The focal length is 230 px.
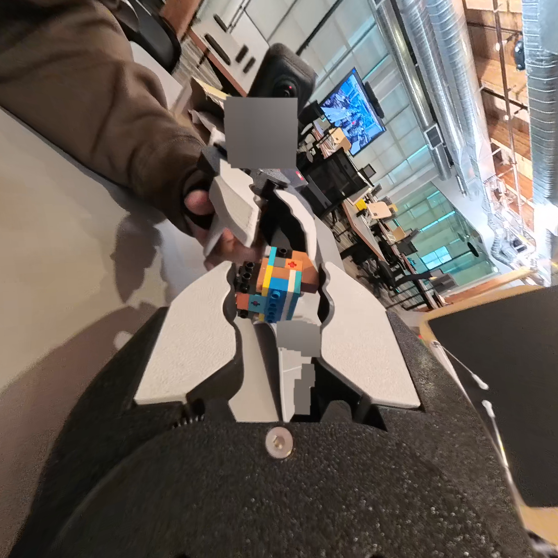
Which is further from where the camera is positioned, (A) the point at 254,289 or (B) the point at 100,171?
(B) the point at 100,171

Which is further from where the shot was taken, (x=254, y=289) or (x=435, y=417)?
(x=254, y=289)

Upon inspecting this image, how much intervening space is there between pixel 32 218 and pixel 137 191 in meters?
0.094

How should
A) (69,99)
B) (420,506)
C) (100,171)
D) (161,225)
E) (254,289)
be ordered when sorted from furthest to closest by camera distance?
(161,225) > (100,171) > (69,99) > (254,289) > (420,506)

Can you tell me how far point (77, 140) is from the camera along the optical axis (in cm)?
23.0

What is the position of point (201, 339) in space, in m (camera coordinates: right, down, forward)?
(-0.026, 0.020, 0.078)

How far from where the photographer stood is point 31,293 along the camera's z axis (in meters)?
0.177

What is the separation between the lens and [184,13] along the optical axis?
1.974 metres

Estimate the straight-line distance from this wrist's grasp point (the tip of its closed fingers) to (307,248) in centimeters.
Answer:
2.3

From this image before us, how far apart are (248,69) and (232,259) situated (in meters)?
2.154

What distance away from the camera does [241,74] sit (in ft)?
5.275

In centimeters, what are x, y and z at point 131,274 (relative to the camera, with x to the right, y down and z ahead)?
(-15.3, -0.5, 24.2)

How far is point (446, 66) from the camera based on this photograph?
3.791m

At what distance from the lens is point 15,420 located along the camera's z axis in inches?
5.63

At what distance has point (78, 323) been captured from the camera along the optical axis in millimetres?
189

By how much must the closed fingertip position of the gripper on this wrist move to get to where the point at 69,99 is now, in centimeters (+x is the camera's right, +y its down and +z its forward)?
(-19.1, -15.5, 6.9)

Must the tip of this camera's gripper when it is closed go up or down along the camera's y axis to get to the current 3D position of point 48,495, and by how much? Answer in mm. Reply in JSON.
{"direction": "down", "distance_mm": 50}

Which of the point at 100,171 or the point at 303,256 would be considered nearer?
the point at 303,256

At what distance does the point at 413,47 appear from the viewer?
157.46 inches

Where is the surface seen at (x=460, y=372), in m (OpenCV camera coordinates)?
(0.327, 0.168, 0.421)

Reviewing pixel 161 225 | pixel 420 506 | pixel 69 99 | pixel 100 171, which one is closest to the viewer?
pixel 420 506

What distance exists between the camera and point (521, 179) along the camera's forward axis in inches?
169.65

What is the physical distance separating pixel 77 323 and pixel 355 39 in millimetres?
6869

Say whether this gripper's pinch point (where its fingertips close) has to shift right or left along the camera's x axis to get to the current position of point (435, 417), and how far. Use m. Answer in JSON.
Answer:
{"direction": "right", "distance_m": 0.040}

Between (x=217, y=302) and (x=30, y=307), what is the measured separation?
17.7 centimetres

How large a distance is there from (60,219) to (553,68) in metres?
3.585

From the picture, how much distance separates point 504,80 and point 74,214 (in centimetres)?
544.4
